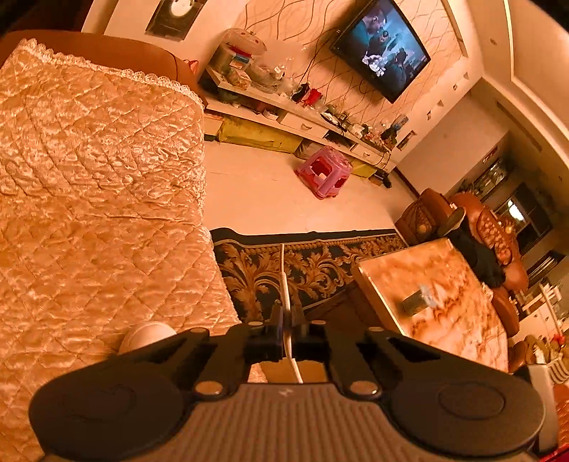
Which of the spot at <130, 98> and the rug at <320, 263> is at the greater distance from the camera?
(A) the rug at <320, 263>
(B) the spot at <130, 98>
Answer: A
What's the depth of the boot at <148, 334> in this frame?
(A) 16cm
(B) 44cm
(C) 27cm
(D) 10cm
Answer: C
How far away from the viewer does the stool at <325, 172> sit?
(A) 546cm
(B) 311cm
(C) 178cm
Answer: C
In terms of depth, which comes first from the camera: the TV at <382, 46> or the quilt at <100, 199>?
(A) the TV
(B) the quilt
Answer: B
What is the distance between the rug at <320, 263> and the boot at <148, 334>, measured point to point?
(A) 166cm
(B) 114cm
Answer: B
